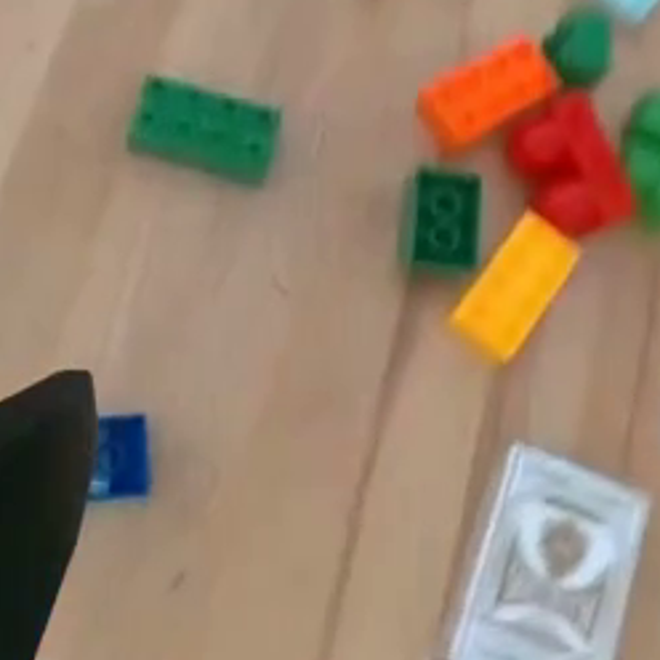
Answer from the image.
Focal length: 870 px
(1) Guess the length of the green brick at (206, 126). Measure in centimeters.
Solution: Around 6.3 centimeters.
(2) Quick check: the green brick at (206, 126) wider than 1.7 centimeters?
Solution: Yes.
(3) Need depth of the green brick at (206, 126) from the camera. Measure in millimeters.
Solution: Around 383 millimeters.
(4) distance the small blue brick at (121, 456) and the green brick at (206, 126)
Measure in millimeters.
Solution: Around 146 millimeters.
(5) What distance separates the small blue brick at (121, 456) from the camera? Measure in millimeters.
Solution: Around 334 millimeters.
